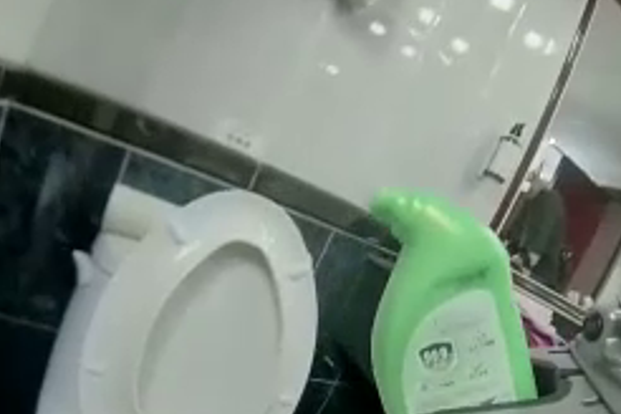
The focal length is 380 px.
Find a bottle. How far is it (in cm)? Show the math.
Location: (448, 326)
Endpoints: (374, 322), (514, 290)
Size in the image = √((514 − 374)² + (322 − 290)²) = 144 px
Real size ≈ 7.3 cm
Distance from the camera = focal length × real size / size in the image = 380 × 7.3 / 144 = 19.3 cm
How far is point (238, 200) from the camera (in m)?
0.543
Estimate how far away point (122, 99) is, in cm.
60.6
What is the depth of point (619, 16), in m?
0.927
